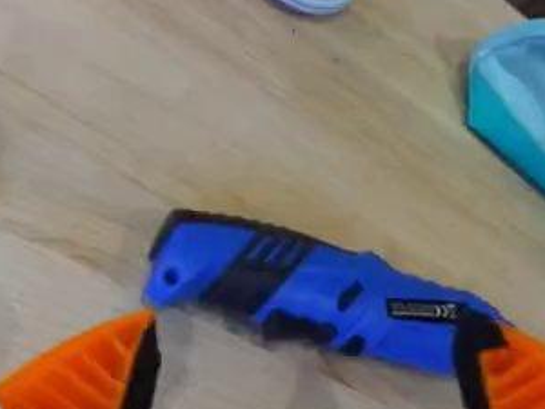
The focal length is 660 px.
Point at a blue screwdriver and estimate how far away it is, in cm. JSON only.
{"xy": [322, 313], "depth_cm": 29.7}
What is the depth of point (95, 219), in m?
0.292
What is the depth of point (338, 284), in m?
0.298
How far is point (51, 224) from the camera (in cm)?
28.2
